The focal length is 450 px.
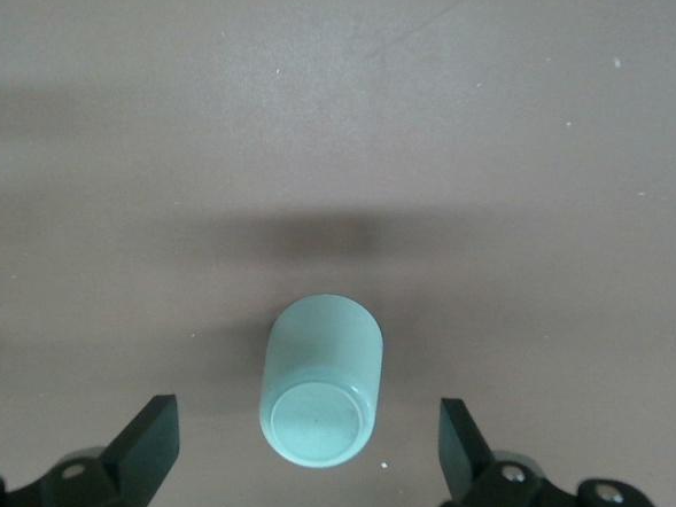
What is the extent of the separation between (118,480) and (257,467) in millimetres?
222

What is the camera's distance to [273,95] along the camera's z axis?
259 mm

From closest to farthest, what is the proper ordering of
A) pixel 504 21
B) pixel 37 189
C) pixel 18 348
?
pixel 504 21, pixel 37 189, pixel 18 348

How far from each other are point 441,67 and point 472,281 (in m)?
0.132

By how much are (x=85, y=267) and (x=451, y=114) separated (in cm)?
24.7

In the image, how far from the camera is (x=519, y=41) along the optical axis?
250mm

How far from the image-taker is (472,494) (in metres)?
0.098

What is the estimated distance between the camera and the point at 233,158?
267 millimetres

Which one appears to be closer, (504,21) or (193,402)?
(504,21)

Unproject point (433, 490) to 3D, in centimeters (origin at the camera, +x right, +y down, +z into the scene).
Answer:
(6.8, 17.0, 31.8)

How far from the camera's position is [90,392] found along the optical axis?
0.304 m

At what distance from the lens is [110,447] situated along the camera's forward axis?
0.386 ft

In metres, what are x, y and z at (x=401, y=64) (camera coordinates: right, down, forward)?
(0.036, -0.109, 0.254)

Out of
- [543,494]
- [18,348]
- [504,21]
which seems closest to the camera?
[543,494]

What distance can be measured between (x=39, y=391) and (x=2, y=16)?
23.6 cm

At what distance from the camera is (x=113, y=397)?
304mm

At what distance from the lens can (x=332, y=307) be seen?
27.1 centimetres

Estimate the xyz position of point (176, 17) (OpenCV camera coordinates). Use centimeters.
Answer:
(-9.2, -13.4, 25.0)

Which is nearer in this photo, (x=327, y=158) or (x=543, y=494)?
(x=543, y=494)

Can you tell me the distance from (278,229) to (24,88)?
0.170 metres

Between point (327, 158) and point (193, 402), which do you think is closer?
point (327, 158)

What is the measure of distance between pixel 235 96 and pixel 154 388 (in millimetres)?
199

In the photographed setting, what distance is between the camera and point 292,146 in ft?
0.870
